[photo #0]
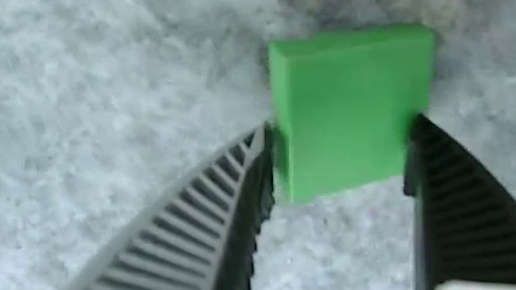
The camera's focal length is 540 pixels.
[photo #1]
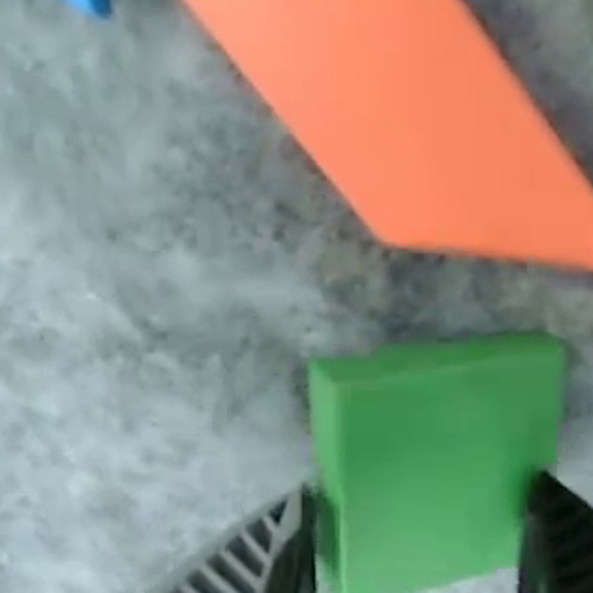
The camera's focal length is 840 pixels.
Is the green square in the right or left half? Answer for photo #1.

right

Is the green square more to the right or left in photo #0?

right

